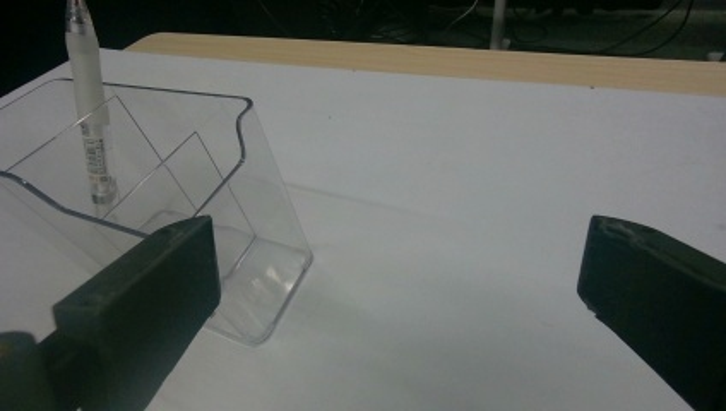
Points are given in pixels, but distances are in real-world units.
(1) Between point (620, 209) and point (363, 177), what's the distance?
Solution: 15.0 cm.
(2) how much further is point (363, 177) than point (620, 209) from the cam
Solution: 4.9 cm.
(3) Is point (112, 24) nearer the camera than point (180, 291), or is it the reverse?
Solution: Point (180, 291).
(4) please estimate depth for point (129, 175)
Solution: 19.2 cm.
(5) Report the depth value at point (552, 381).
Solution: 15.1 cm.
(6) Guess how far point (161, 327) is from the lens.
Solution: 6.7 cm.
